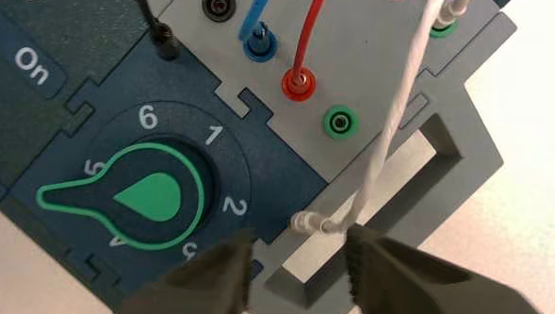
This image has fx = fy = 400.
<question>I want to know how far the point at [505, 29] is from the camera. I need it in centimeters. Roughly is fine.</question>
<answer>The camera is 16 centimeters from the point at [505, 29].</answer>
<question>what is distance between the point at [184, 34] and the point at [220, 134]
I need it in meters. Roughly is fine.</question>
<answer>Looks like 0.04 meters.</answer>
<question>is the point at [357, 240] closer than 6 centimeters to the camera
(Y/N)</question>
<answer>N</answer>
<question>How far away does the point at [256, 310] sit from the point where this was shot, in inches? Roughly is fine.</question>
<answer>7 inches from the camera.</answer>
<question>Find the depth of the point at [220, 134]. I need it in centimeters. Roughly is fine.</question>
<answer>I'd estimate 17 centimeters.</answer>
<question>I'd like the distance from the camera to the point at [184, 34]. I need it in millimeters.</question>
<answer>The depth is 166 millimeters.</answer>
